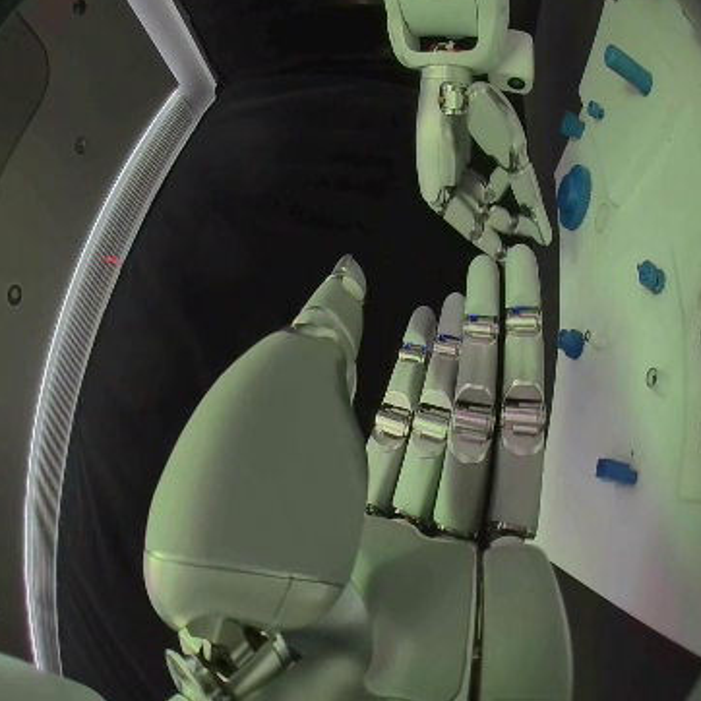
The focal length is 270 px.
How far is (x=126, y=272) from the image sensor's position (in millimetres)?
921

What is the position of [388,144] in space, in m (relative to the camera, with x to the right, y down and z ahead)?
(0.127, -0.539, 0.758)

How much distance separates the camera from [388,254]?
659mm

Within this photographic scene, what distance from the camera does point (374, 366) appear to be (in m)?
0.595

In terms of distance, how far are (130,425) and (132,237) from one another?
2.482 ft

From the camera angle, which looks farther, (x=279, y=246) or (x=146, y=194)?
(x=146, y=194)

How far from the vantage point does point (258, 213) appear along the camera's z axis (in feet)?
2.602

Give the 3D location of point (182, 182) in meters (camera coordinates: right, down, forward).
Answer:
(-0.767, -0.632, 0.975)

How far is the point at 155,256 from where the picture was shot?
34.72 inches

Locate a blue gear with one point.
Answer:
(574, 194)

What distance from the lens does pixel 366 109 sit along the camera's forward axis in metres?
0.825

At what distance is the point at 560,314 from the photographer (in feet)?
0.791

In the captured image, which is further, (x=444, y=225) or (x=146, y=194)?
(x=146, y=194)

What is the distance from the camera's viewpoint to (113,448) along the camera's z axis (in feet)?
2.279

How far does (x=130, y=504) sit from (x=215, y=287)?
0.667 metres

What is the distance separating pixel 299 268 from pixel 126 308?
2.653 feet

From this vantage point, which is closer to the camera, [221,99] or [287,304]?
[287,304]

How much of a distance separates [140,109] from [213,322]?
112.4cm
